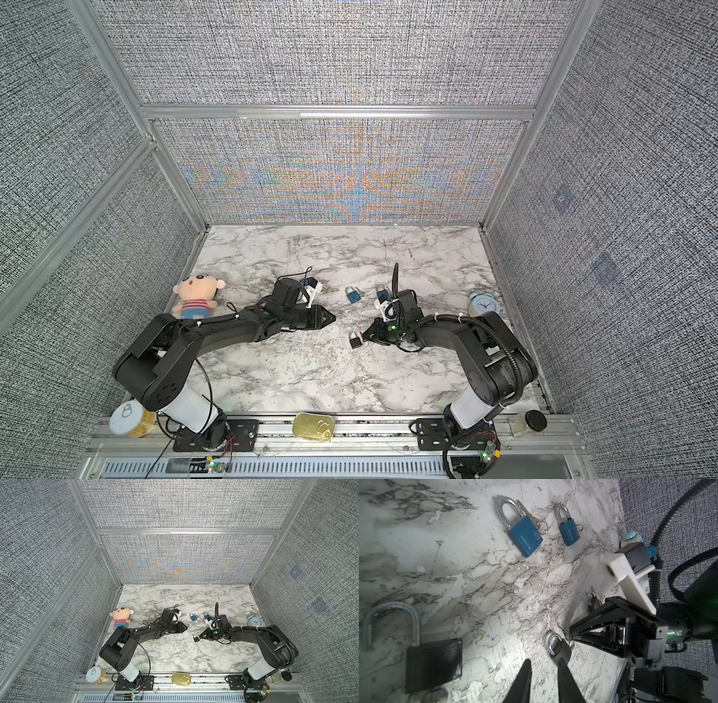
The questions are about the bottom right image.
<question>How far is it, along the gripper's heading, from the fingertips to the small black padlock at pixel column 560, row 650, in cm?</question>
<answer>6.4 cm</answer>
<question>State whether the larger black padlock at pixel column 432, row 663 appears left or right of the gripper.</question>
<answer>Left</answer>
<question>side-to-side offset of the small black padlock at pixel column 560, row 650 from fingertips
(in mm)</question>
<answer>26 mm to the right</answer>
